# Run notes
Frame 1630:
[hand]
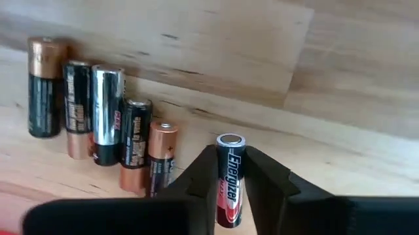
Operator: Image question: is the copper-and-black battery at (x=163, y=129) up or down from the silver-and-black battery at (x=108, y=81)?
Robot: down
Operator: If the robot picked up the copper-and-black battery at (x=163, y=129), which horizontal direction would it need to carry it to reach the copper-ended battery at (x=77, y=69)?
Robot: left
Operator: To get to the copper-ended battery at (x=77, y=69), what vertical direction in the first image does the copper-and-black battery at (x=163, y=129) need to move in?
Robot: up
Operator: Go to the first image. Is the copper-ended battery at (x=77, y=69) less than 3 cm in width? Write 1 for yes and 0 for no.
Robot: 1
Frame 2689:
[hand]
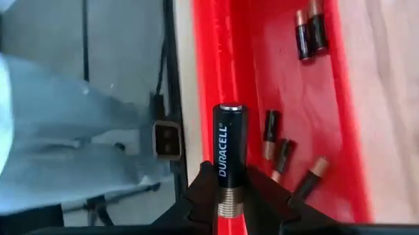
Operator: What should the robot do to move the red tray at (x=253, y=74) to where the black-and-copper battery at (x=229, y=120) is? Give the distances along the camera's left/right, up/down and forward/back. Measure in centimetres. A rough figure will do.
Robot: left: 4, then down: 6, then back: 18
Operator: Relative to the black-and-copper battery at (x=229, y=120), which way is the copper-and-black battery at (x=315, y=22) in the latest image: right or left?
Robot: right
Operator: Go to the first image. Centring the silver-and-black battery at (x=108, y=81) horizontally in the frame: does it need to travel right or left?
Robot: right
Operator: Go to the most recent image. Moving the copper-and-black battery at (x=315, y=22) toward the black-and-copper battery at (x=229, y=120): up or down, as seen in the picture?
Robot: down
